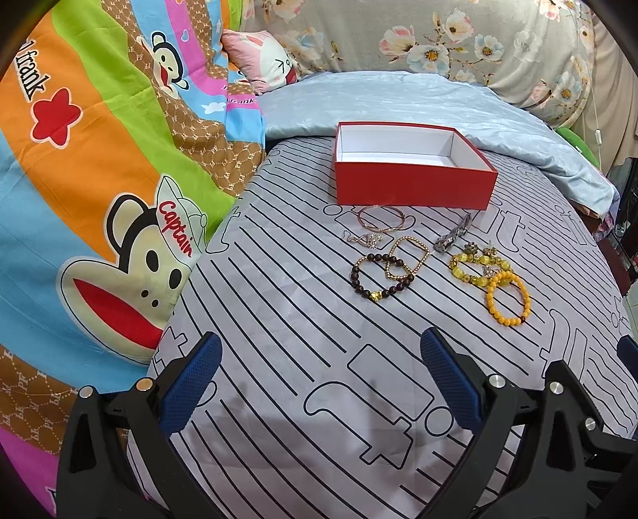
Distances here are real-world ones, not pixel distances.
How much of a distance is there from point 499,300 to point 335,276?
185mm

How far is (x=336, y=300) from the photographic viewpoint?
0.236 m

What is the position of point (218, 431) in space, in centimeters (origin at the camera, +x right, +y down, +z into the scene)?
(-8.4, 14.3, 15.5)

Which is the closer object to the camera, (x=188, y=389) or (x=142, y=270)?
(x=188, y=389)

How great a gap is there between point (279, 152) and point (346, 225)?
27.2cm

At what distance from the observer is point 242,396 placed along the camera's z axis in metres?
0.177

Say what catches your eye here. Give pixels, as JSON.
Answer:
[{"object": "small gold-bead bracelet", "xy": [407, 256]}, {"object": "dark brown beaded bracelet", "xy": [379, 280]}, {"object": "thin rose-gold bangle", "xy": [381, 220]}]

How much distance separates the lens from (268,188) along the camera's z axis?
1.233 feet

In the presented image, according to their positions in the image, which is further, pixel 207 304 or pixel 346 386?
pixel 207 304

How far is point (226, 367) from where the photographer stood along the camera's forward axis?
19.6cm

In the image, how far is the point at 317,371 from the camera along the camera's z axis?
0.191 meters

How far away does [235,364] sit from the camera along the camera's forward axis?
0.198 m

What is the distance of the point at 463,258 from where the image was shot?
249 millimetres

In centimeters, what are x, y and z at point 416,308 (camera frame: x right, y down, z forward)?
(9.4, 4.7, 22.1)

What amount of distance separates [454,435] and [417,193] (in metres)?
0.282

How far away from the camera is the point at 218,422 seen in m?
0.161

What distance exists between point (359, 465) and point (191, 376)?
5.67 inches

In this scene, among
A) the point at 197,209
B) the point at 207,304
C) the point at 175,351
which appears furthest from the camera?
the point at 197,209
